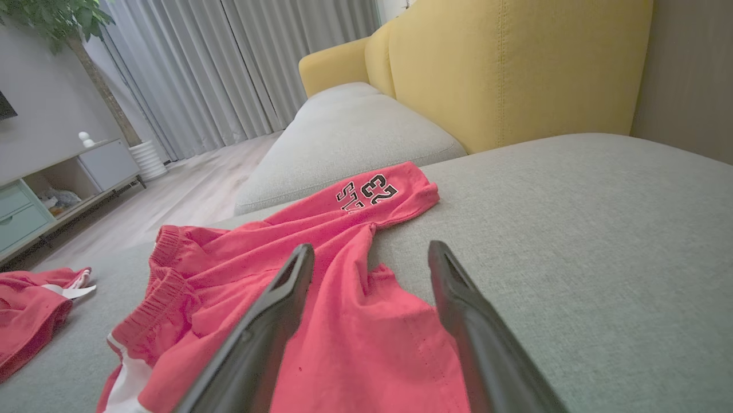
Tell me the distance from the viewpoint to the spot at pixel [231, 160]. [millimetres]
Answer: around 2768mm
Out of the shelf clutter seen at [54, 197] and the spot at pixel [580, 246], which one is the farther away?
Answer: the shelf clutter seen at [54, 197]
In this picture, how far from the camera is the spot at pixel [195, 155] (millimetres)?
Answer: around 3563mm
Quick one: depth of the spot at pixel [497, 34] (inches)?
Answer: around 18.8in
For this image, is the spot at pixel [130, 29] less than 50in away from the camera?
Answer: no
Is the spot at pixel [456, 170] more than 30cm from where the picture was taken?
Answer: yes
